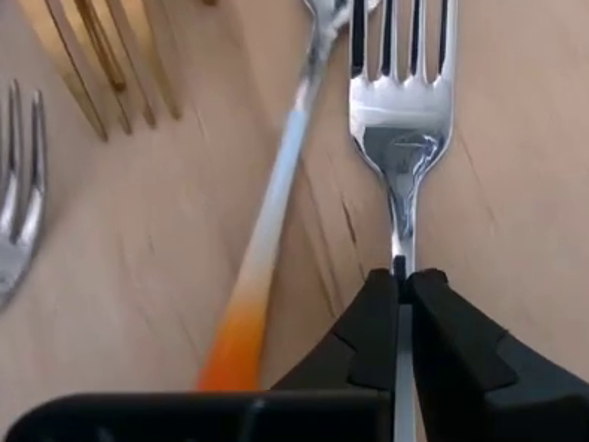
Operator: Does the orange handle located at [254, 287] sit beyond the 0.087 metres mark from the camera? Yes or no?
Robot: Yes
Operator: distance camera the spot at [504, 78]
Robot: Approx. 0.110 metres
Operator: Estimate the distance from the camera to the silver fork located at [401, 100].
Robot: Approx. 0.111 metres
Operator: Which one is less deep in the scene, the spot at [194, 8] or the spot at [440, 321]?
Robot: The spot at [440, 321]
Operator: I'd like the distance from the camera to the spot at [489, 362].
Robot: Approx. 0.064 metres
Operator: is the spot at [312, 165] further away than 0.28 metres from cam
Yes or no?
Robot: No
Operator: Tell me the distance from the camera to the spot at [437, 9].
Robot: Approx. 0.114 metres
